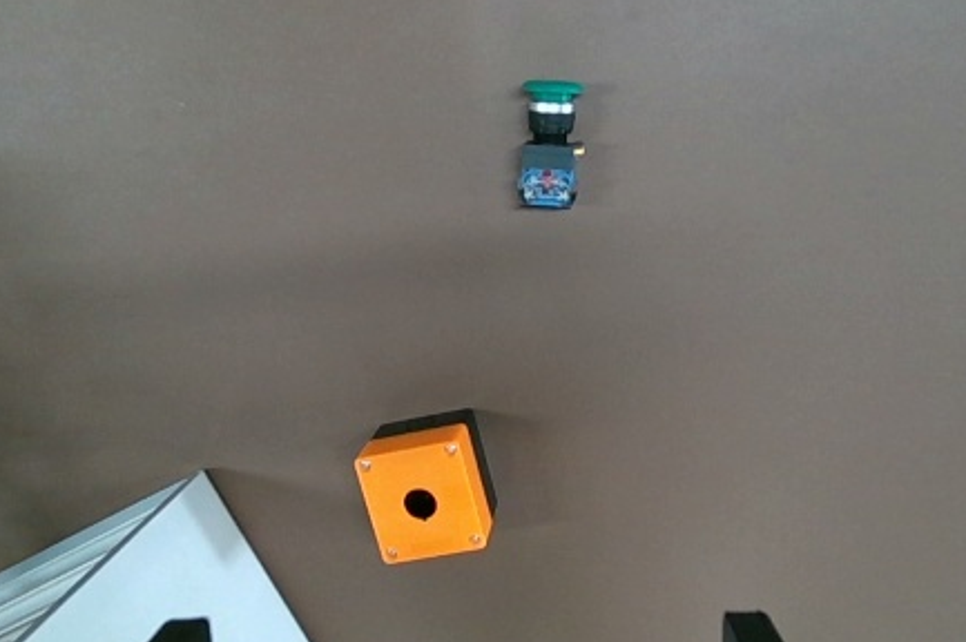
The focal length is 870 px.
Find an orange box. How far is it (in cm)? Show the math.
Pixel: (420, 469)
Endpoints: (410, 419), (440, 554)
Apparent size = sqrt((440 - 410)^2 + (554 - 419)^2) = 138 px
True size ≈ 9.5 cm
Distance = focal length * true size / apparent size = 870 * 9.5 / 138 = 59.9 cm
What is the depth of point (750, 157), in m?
0.55
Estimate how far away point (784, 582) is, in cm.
61.7
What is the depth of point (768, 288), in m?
0.57
